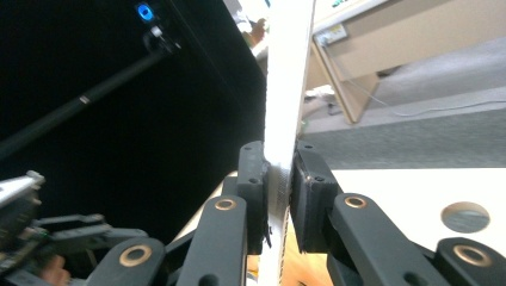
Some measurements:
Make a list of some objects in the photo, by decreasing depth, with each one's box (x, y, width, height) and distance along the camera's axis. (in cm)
1. white power strip: [315, 24, 32, 22]; 142.0 cm
2. wooden desk: [307, 0, 199, 124]; 132.2 cm

